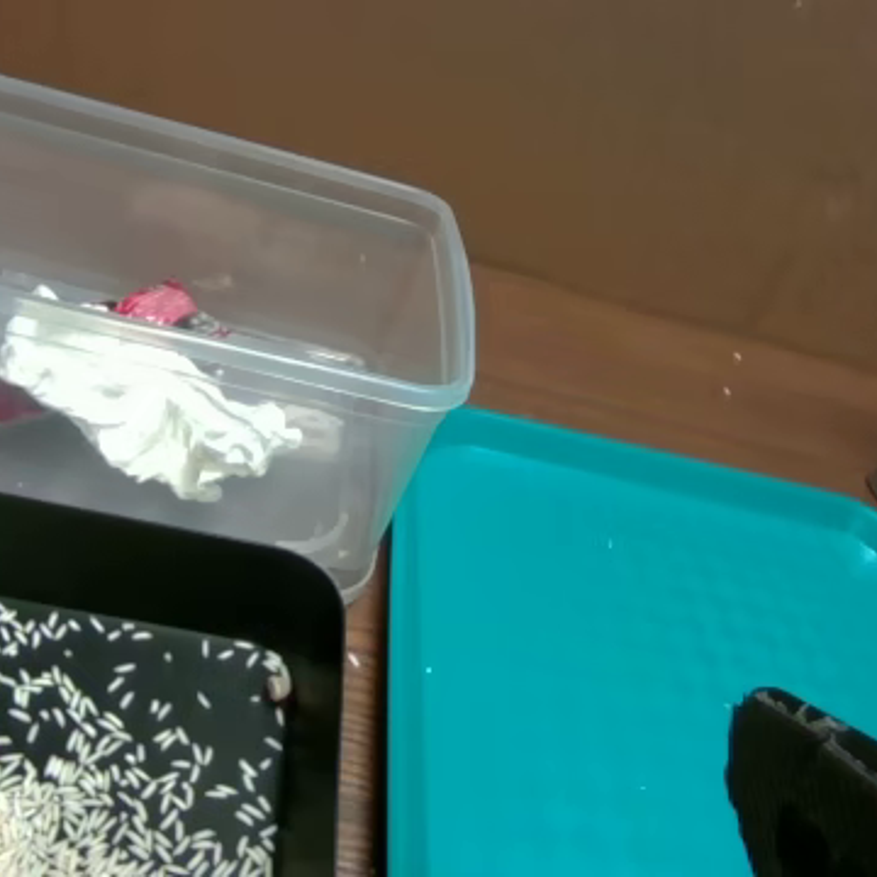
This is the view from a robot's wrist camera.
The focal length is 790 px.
> Estimate the distance between the fingertips and the white tissue located at (183, 437).
18.8 centimetres.
